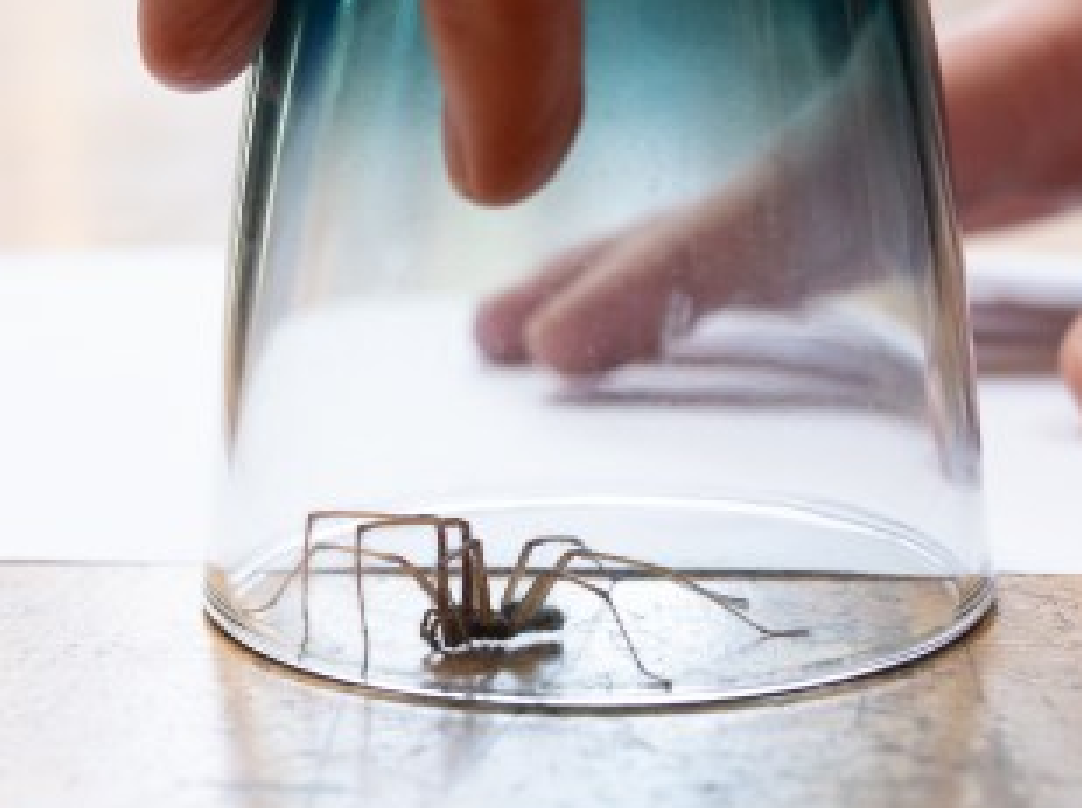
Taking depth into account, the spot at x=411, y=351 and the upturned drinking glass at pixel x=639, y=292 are 2.4 cm apart.
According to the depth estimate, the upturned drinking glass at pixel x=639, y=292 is 43.1 cm from the camera.
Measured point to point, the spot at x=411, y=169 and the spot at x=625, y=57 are 2.4 cm apart.
